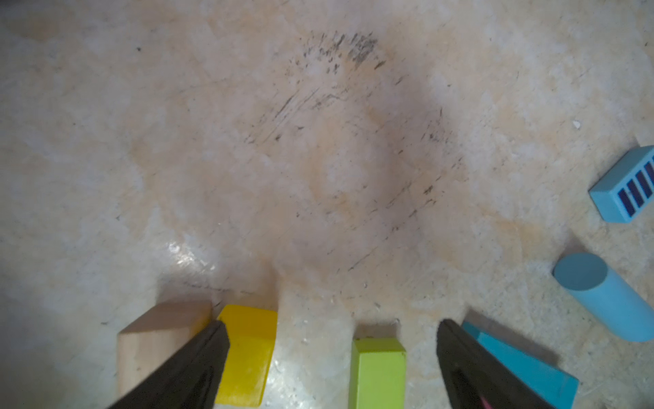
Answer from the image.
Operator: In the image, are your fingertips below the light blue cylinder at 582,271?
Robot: Yes
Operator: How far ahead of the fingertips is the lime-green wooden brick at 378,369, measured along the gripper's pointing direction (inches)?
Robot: 0.6 inches
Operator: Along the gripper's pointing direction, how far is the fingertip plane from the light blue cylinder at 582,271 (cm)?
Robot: 5.8 centimeters
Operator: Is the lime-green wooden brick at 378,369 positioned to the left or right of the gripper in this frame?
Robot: Right
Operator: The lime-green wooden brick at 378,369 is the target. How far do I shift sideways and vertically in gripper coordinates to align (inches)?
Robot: Right: 1.1 inches and down: 2.0 inches
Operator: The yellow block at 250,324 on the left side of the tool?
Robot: Yes
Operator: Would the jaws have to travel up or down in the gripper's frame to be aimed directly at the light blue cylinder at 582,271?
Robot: Down
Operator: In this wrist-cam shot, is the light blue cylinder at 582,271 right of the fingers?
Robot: Yes
